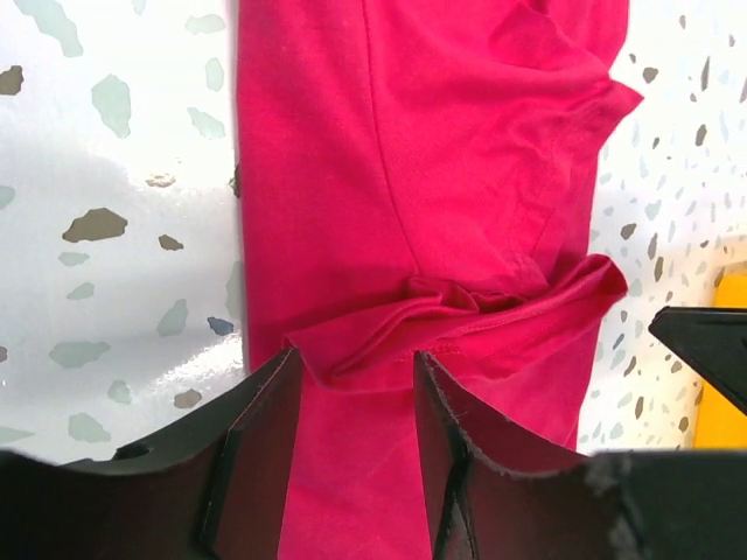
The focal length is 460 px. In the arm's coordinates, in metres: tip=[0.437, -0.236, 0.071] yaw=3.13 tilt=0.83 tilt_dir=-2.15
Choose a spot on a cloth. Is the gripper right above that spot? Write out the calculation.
Cloth: pixel (421, 137)
Spot straight below the gripper: (302, 326)
Gap right in the image ~ 0.060 m
Gap up in the image ~ 0.080 m
Image right, in the arm's axes = (cos(yaw), sin(yaw)) = (cos(3.13), sin(3.13)) = (-1.000, 0.012)
Image up, in the arm's axes = (-sin(yaw), cos(yaw)) = (-0.012, -1.000)
Move = gap right * image right + gap up * image up = 0.060 * (-1.000, 0.012) + 0.080 * (-0.012, -1.000) = (-0.061, -0.079) m
Target = tip + move = (0.437, -0.236) + (-0.061, -0.079) = (0.376, -0.315) m
Length of the move = sqrt((-0.061)**2 + (-0.079)**2) = 0.100 m
Lined up (within 0.02 m)? 0.100 >= 0.02, so no
